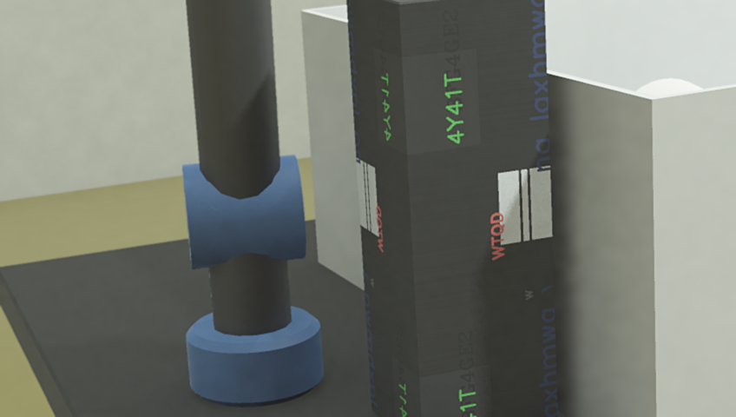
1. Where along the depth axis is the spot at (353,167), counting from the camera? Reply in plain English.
Roughly 38.5 in.
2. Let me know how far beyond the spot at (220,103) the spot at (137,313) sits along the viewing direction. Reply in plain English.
Depth difference is 8.1 in.
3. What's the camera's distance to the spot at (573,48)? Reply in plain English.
Depth: 43.4 in.
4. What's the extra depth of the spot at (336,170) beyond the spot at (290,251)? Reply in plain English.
The spot at (336,170) is 7.8 in farther back.
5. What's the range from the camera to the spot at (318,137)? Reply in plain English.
That's 40.4 in.
